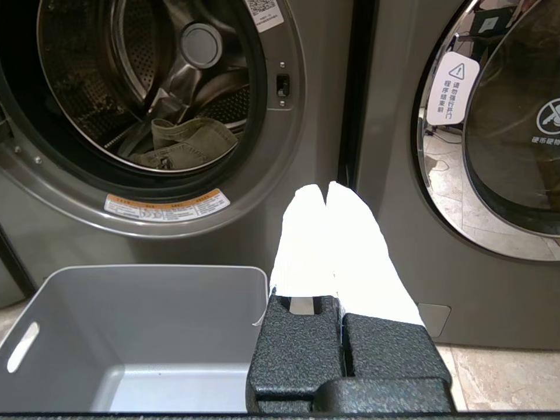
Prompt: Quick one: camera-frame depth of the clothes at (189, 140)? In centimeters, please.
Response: About 81.9 cm

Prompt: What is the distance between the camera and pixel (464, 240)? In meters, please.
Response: About 0.684 m

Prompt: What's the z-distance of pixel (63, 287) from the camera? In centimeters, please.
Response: About 67.8 cm

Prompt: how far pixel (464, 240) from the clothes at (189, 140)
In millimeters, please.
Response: About 586 mm

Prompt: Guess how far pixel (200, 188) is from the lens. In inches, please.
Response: About 29.5 in

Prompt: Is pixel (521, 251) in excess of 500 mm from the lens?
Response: Yes

